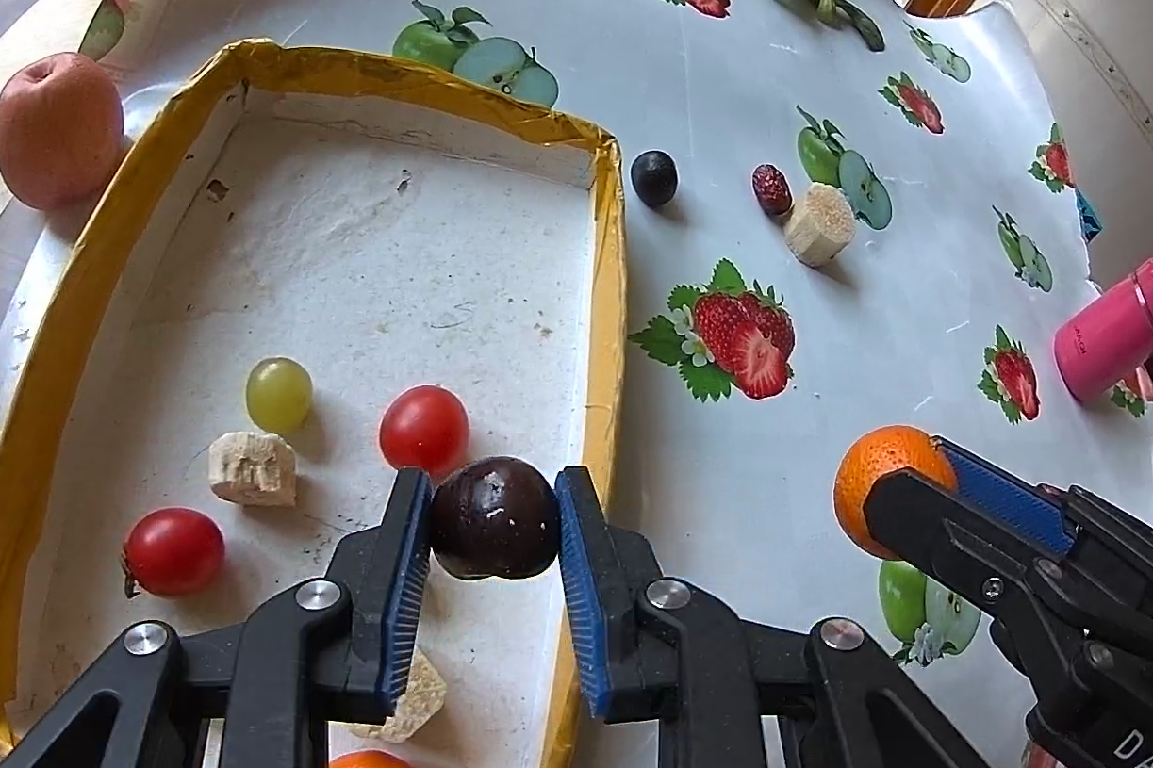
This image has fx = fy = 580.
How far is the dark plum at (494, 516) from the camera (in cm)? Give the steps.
Real span ~ 2.4 cm
Opposite edges: (494, 457), (494, 577)
Span in pixels = 577 - 457 = 120 px
Depth = focal length * real span / span in pixels = 580 * 2.4 / 120 = 11.6 cm
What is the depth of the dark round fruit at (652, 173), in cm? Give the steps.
Real span ~ 2.8 cm
Opposite edges: (642, 152), (667, 203)
Span in pixels = sqrt((667 - 642)**2 + (203 - 152)**2) = 57 px
Depth = focal length * real span / span in pixels = 580 * 2.8 / 57 = 28.5 cm
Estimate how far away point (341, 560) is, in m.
0.091
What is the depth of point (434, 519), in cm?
11.4
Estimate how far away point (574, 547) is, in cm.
9.4
